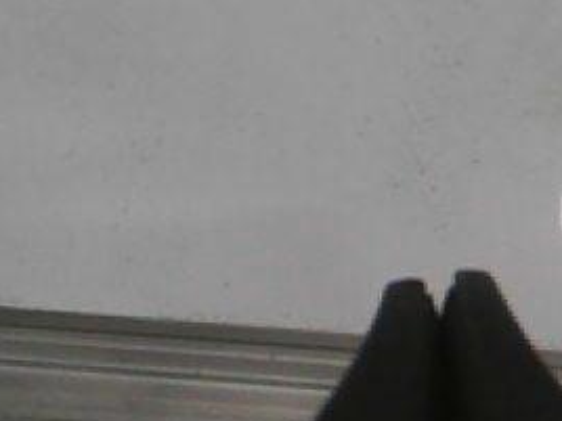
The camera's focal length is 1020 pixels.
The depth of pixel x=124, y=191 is 17.0 centimeters.
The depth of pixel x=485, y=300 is 10.5 centimeters.
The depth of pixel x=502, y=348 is 9.5 centimeters.
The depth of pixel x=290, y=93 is 16.5 centimeters.
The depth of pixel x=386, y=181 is 16.3 centimeters.
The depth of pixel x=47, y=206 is 17.3 centimeters.
